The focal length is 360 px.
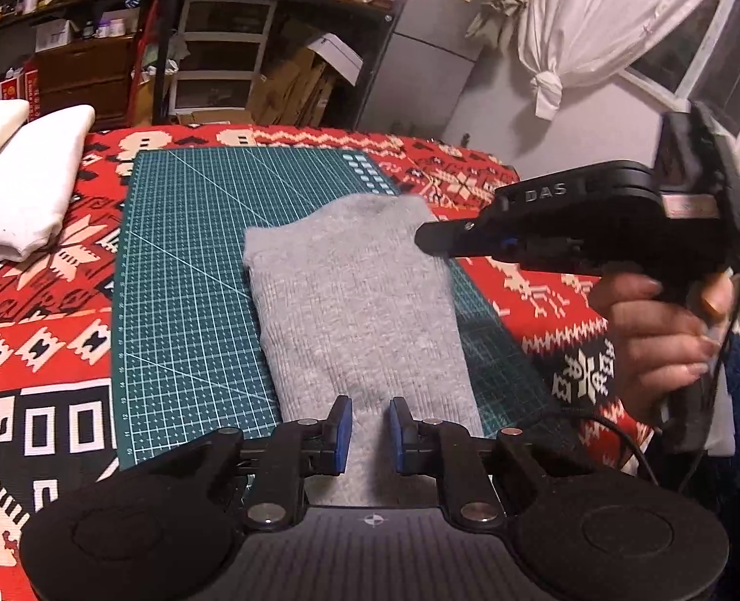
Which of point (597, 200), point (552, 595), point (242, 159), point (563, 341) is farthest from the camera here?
point (242, 159)

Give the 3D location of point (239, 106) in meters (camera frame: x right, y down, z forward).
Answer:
(-0.686, -1.039, 1.627)

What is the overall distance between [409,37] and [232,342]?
1.674 m

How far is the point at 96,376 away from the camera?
0.163 metres

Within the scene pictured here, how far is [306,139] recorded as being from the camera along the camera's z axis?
46.0cm

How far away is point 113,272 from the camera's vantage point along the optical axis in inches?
8.50

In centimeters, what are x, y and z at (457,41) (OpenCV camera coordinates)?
(41.6, -126.4, 138.5)

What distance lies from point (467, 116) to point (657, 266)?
1901 millimetres

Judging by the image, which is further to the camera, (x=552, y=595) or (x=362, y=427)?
(x=362, y=427)

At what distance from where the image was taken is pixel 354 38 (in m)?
1.388

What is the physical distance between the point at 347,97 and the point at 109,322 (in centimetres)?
173.0

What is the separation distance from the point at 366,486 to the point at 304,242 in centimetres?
16.3

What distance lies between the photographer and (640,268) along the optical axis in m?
0.138

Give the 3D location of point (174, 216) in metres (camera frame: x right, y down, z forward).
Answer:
(-0.167, -0.075, 0.273)

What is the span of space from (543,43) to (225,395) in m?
1.712

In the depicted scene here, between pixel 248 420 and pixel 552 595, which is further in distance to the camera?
pixel 248 420

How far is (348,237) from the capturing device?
9.79 inches

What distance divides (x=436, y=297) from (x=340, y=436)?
131 millimetres

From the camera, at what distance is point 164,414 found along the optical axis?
0.165 metres

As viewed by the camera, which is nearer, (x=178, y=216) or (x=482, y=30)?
(x=178, y=216)

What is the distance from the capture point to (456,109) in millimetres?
1773

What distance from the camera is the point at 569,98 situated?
3.923ft

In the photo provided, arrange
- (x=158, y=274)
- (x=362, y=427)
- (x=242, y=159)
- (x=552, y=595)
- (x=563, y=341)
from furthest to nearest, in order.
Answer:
1. (x=242, y=159)
2. (x=563, y=341)
3. (x=158, y=274)
4. (x=362, y=427)
5. (x=552, y=595)
